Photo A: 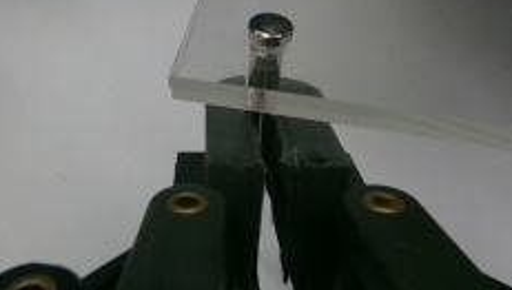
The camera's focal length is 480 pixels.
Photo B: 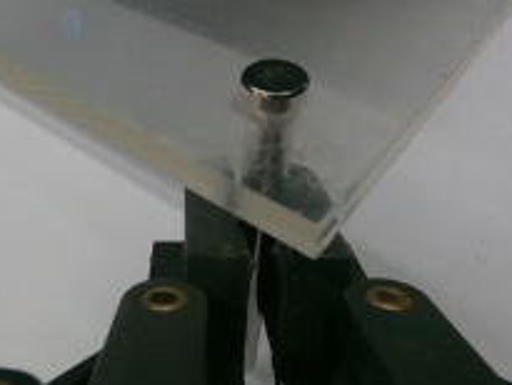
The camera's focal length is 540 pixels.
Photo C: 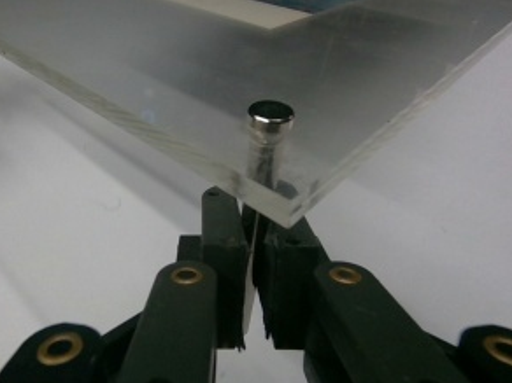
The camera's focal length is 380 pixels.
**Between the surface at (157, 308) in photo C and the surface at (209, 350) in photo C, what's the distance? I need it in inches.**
Straight line: 0.5 in.

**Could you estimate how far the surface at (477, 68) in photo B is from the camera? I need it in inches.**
About 6.6 in from the camera.

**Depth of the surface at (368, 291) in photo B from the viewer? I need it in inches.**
It's 2.9 in away.

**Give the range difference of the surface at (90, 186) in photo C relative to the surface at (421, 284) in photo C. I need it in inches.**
1.7 in behind.

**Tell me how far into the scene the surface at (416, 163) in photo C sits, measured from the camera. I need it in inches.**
The camera is 7.3 in from the surface at (416, 163) in photo C.

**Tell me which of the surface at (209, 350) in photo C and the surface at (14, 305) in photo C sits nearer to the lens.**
The surface at (209, 350) in photo C, it seems.

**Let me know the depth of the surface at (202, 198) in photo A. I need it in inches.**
Its depth is about 2.8 in.

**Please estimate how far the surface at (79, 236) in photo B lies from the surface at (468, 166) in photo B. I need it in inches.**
About 4.1 in apart.

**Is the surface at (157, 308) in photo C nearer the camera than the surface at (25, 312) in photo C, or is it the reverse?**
The surface at (157, 308) in photo C is closest.

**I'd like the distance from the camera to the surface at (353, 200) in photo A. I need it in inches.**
Roughly 2.9 in from the viewpoint.

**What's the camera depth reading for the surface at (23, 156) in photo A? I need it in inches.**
Roughly 6.6 in from the viewpoint.

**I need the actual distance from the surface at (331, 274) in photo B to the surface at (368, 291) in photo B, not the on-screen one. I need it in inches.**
The distance is about 0.2 in.

